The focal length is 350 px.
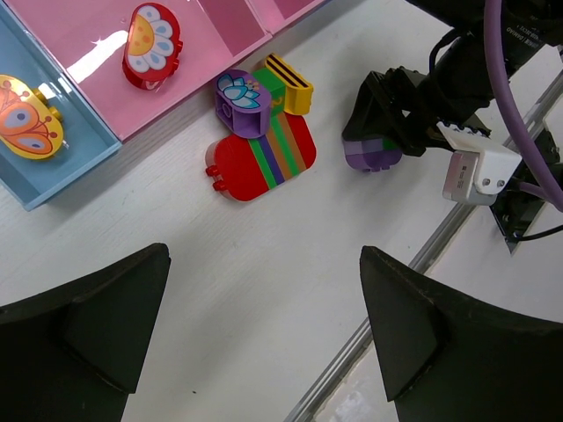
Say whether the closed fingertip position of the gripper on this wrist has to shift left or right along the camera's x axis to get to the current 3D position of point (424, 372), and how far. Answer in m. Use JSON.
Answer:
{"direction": "right", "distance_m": 0.043}

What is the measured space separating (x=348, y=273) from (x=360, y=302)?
4.6 centimetres

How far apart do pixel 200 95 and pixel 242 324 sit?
0.800 ft

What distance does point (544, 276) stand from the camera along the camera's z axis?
0.64m

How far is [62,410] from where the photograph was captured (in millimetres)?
79

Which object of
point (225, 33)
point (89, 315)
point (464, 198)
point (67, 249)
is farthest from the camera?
point (225, 33)

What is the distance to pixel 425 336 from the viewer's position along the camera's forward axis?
0.09 m

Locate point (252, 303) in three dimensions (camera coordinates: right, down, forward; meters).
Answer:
(-0.024, 0.099, 0.381)

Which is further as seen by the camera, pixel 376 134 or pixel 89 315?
pixel 376 134

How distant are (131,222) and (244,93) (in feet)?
0.52

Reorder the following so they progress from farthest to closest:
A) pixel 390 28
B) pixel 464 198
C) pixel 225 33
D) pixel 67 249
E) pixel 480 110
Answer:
1. pixel 480 110
2. pixel 390 28
3. pixel 225 33
4. pixel 67 249
5. pixel 464 198

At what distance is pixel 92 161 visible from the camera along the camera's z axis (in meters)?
0.23

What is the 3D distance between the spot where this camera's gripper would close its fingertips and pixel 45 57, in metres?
0.20

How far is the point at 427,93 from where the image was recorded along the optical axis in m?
0.31

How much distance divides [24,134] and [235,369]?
0.977 ft

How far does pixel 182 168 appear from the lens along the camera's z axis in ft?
1.10

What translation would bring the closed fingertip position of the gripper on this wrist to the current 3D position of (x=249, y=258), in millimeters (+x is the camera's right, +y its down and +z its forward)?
(-22, 31, 225)

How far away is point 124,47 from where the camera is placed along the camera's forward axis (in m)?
0.30

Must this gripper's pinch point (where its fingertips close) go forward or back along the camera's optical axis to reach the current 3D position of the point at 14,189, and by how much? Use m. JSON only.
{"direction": "forward", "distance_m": 0.077}

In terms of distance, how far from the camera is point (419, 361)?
0.09 meters

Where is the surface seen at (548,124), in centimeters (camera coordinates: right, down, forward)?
(48.0, -15.8, 59.9)

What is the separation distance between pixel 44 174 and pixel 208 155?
0.14 meters

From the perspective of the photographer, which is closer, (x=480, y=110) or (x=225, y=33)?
(x=225, y=33)

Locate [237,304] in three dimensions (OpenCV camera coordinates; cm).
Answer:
(-4.1, 9.7, 37.3)

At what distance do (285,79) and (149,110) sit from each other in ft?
0.42

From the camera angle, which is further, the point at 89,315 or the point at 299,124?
the point at 299,124

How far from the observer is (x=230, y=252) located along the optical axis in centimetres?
36.4
